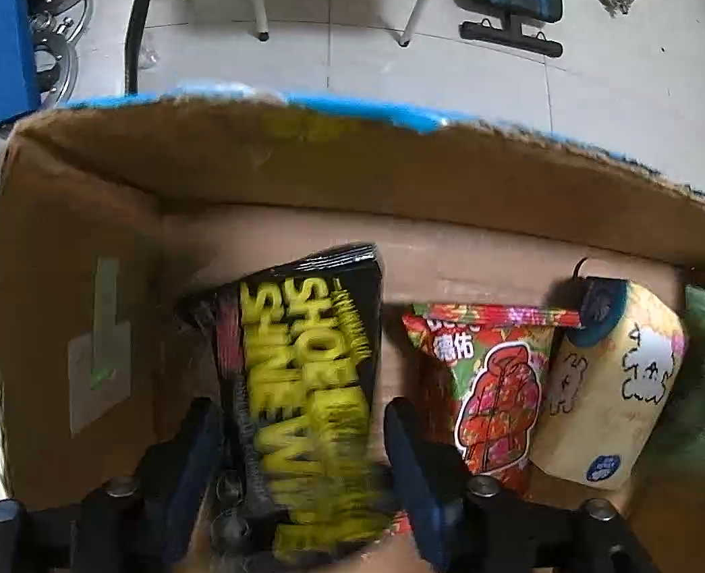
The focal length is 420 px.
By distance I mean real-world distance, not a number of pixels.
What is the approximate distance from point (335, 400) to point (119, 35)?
1.693ft

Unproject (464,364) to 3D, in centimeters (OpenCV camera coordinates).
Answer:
(4.5, 3.1, 16.0)

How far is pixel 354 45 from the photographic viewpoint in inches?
32.21

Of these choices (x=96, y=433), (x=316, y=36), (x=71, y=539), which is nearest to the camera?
(x=71, y=539)

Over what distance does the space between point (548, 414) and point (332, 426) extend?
0.338ft

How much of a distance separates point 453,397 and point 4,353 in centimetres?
15.0

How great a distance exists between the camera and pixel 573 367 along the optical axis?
166 mm

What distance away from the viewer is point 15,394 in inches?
2.76

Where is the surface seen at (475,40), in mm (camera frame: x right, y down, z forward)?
(318, -584, 846)

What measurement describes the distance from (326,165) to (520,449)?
0.155 meters

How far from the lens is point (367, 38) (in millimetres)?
818

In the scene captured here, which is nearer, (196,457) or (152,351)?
(196,457)

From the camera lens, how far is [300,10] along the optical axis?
78.4 centimetres

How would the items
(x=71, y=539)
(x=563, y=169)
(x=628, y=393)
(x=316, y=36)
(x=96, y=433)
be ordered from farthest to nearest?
(x=316, y=36), (x=628, y=393), (x=96, y=433), (x=563, y=169), (x=71, y=539)

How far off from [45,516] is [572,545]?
10.7 centimetres

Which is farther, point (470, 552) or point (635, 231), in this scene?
point (635, 231)

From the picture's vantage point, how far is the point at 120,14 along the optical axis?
0.384 metres

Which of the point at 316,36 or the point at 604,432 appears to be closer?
the point at 604,432

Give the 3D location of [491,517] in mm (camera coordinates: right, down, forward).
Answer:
(28, 43, 66)

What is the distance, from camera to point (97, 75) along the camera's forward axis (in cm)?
39.6

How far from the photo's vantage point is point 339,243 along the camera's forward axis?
0.177 m

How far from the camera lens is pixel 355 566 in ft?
0.687

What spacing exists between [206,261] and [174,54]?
0.853 m
